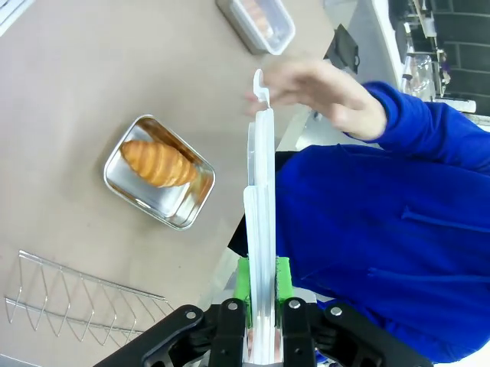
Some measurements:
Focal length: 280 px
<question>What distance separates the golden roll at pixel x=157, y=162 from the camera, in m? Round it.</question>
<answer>I'd say 0.42 metres.</answer>
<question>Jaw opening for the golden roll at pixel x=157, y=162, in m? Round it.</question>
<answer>About 0.07 metres.</answer>
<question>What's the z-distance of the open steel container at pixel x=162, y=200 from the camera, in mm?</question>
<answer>Its depth is about 486 millimetres.</answer>
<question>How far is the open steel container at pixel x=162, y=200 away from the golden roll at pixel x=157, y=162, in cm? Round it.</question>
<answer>It comes to 9 centimetres.</answer>
